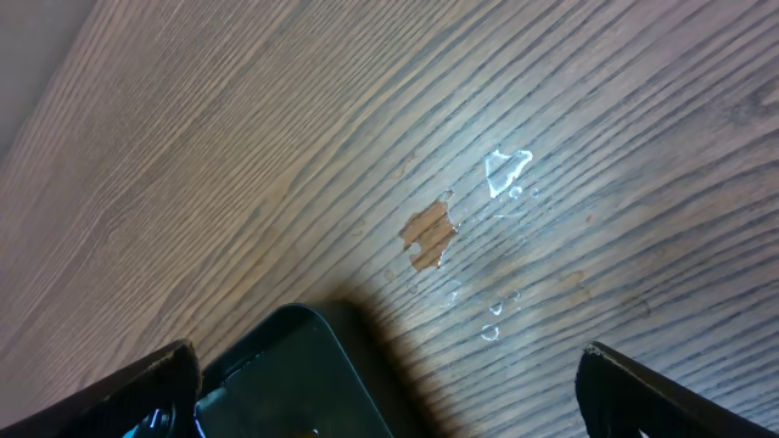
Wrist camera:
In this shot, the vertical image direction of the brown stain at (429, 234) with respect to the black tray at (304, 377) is up.
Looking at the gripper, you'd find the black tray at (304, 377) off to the left in this shot.
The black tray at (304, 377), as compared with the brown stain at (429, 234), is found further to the left in the image.
